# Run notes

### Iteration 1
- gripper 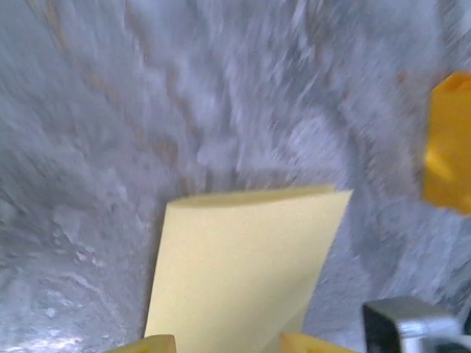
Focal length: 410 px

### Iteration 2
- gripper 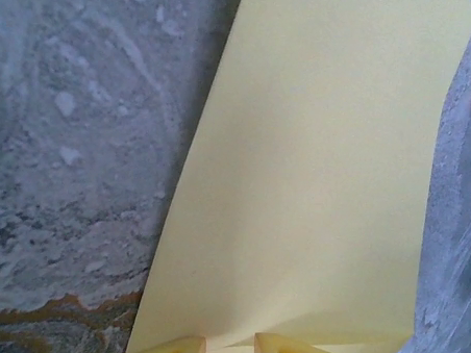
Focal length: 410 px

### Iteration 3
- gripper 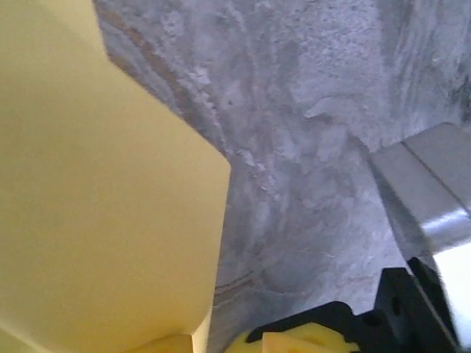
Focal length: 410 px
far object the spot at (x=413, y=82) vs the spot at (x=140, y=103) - the spot at (x=413, y=82)
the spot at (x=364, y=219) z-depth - 22.7 centimetres
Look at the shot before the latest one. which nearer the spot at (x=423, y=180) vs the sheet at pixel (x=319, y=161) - the sheet at pixel (x=319, y=161)
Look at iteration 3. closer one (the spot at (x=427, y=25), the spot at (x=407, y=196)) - the spot at (x=407, y=196)
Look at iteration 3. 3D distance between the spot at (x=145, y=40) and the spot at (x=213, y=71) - 2.3 centimetres
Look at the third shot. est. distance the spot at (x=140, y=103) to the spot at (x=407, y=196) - 6.5 centimetres
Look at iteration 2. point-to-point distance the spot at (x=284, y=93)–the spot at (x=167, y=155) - 2.7 centimetres
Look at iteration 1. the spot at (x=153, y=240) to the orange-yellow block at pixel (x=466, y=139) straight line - 19.3 centimetres
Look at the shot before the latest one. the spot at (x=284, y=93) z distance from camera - 7.9 centimetres
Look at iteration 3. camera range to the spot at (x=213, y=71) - 11.1 centimetres
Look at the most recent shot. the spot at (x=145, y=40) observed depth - 9.2 centimetres
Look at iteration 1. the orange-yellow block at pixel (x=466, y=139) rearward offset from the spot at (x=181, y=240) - 10.2 centimetres
